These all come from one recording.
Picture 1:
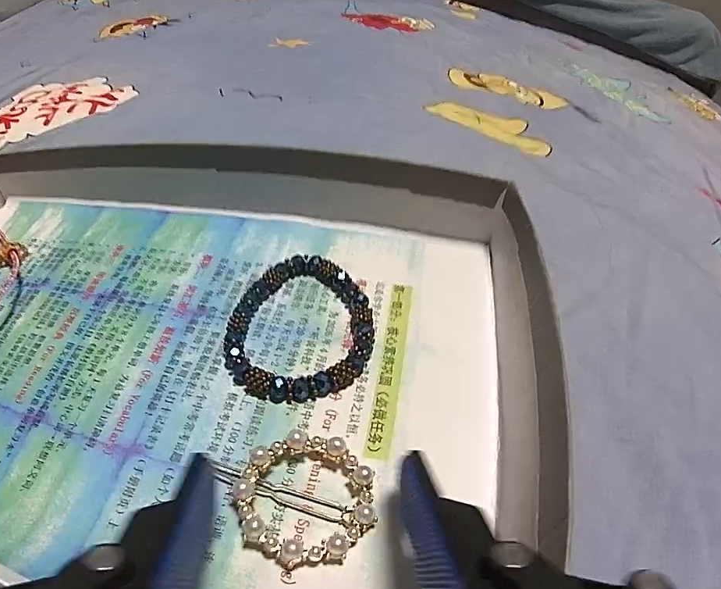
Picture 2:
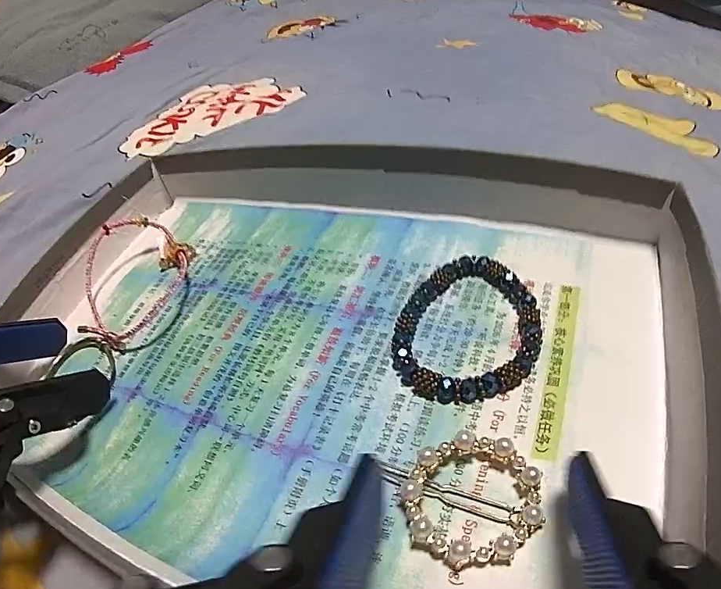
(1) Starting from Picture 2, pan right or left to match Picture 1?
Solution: right
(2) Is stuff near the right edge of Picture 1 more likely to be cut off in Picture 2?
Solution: yes
